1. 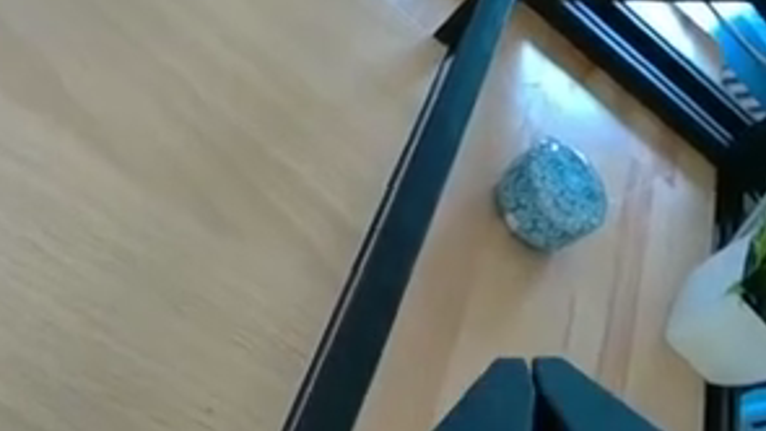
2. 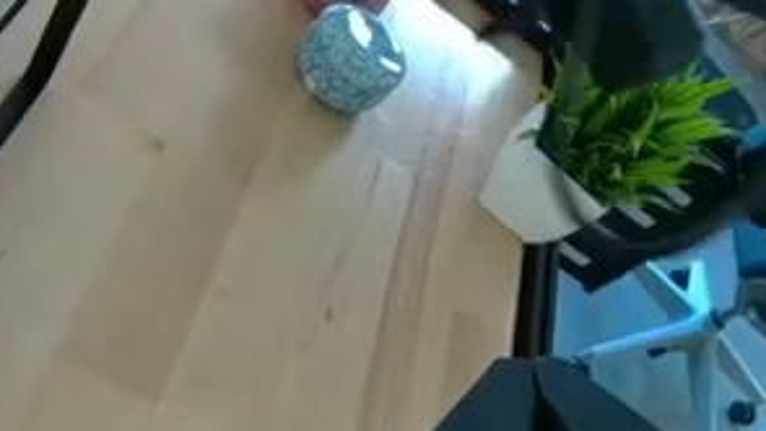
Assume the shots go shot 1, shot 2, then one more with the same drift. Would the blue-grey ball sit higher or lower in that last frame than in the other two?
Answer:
higher
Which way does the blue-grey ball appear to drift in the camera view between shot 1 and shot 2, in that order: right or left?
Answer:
left
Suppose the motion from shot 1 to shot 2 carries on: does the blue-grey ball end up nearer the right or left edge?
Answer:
left
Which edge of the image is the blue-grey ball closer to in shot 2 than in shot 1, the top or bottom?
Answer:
top
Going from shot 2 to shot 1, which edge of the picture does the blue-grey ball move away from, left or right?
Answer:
left
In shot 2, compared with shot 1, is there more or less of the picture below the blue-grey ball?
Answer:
more
